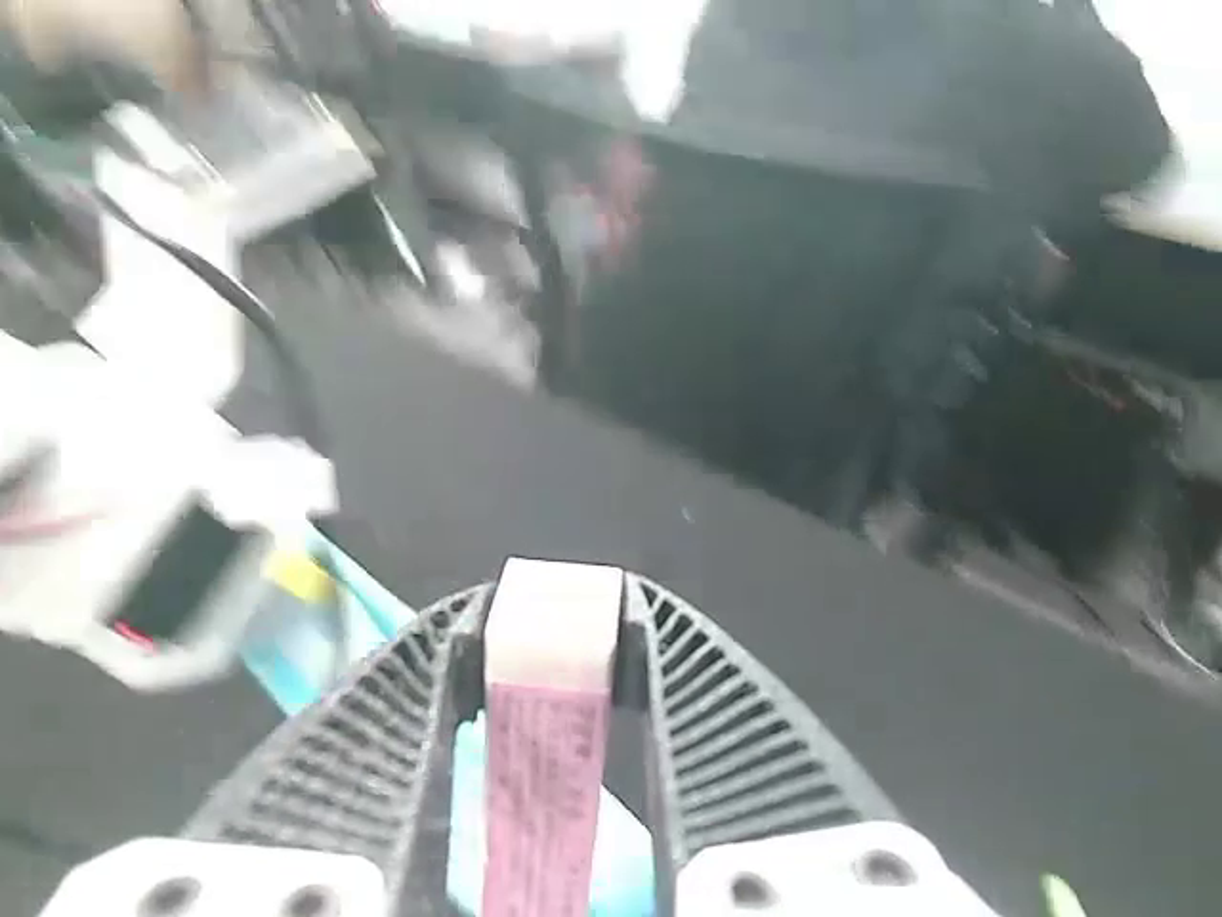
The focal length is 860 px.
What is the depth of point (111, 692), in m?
0.407
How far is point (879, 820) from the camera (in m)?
0.081
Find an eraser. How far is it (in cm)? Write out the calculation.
Location: (548, 728)
Endpoints: (486, 734), (605, 747)
Apparent span = sqrt((605 - 486)**2 + (747 - 734)**2) = 120 px
Actual span ~ 1.7 cm
Depth = focal length * actual span / apparent span = 860 * 1.7 / 120 = 12.2 cm
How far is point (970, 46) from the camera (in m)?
0.678
